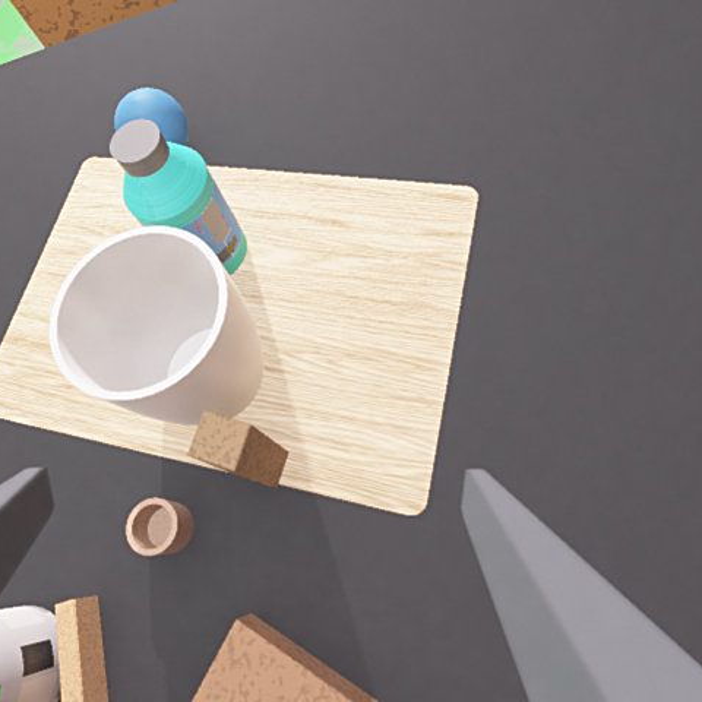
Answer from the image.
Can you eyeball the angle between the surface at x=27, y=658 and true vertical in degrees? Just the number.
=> 0
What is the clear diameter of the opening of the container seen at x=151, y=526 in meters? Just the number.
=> 0.026
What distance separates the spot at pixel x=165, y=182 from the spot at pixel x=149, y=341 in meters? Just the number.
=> 0.106
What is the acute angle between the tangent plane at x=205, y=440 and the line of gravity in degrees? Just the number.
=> 90
